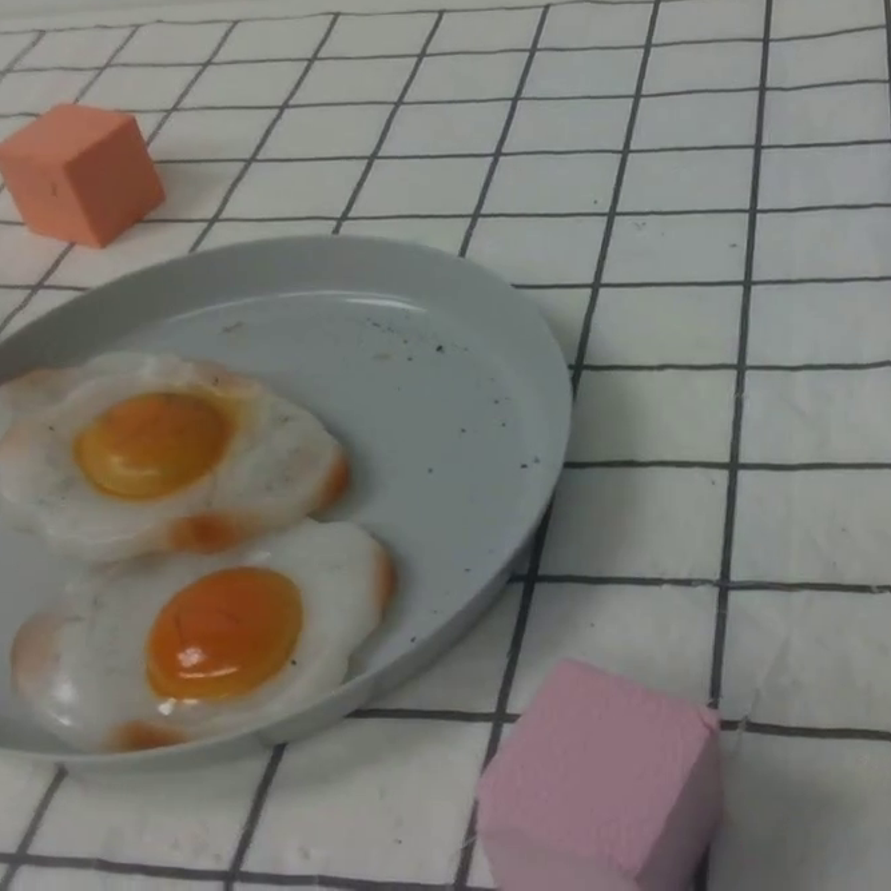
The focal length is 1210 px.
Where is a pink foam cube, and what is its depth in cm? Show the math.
Pixel: (596, 786)
Opposite edges: (482, 776), (720, 776)
Apparent span = 720 - 482 = 238 px
Actual span: about 4.5 cm
Distance = focal length * actual span / apparent span = 1210 * 4.5 / 238 = 22.9 cm
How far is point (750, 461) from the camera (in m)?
0.320
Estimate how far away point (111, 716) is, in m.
0.274
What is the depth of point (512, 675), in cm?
27.8
